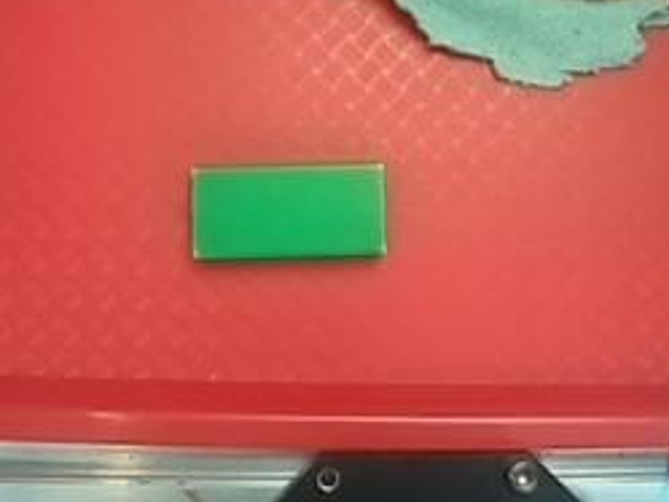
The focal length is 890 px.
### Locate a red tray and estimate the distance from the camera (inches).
(334, 398), 10.7 inches

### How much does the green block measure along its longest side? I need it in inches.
Estimated 2.3 inches.

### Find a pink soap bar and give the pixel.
I don't see a pink soap bar.

